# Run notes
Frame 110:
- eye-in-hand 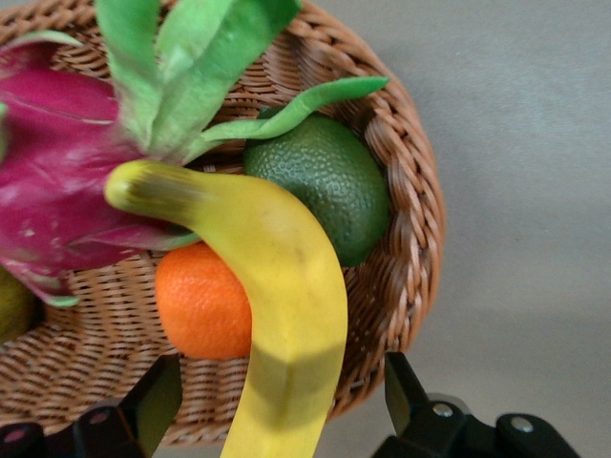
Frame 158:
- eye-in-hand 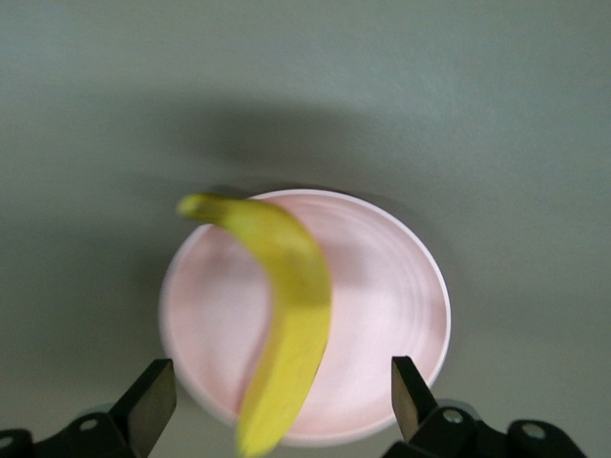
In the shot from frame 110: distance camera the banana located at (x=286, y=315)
131 mm.
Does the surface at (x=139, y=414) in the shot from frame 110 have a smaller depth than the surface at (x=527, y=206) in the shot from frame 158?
Yes.
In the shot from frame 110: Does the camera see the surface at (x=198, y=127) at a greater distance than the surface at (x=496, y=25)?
No.
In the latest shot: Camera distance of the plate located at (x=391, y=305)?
266 mm.
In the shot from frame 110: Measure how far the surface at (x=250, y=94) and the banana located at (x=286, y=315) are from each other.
124 mm.
